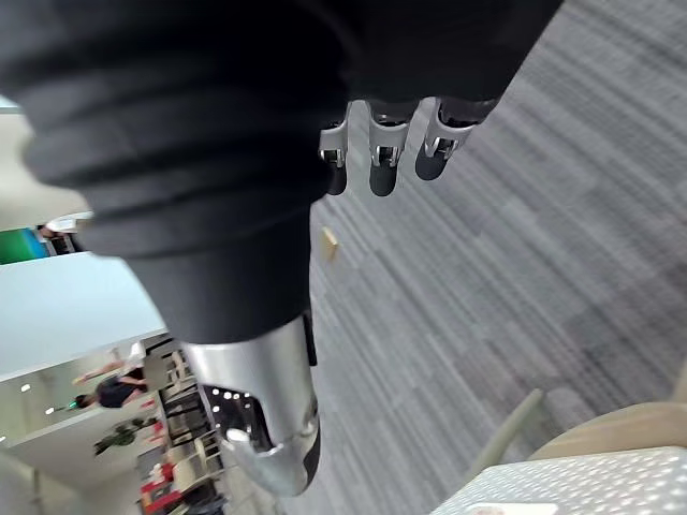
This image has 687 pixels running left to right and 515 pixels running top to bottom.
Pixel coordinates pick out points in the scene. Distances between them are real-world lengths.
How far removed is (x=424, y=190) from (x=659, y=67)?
475 mm

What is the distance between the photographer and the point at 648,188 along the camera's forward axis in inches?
20.40

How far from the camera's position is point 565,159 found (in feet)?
1.975

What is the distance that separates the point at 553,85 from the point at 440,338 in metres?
0.653

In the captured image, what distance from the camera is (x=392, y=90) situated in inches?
2.95

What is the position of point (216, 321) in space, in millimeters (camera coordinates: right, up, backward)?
(-22, -9, -59)

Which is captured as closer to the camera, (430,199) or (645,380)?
(645,380)

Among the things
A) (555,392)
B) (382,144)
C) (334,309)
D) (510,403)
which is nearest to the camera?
(382,144)

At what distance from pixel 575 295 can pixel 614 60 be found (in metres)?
0.412

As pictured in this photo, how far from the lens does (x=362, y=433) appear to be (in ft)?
4.708

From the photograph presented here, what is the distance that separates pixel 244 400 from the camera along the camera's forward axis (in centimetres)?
6.7

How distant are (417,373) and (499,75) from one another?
1078mm

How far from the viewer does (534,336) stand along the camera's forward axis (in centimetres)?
72.5

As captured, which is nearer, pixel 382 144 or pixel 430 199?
pixel 382 144

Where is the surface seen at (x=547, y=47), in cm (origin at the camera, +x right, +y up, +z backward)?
(38.5, 40.0, -57.7)

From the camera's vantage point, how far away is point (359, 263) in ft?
3.794

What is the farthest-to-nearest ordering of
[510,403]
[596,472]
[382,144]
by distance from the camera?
[510,403] > [596,472] > [382,144]

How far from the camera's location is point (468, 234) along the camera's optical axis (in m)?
0.794

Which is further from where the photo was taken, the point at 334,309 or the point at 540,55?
the point at 334,309

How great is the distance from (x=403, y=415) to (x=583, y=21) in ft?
3.794

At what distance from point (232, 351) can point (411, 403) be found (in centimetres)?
118.1

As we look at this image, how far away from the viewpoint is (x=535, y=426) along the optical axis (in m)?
0.774

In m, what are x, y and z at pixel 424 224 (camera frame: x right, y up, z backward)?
(0.247, 0.123, -0.889)
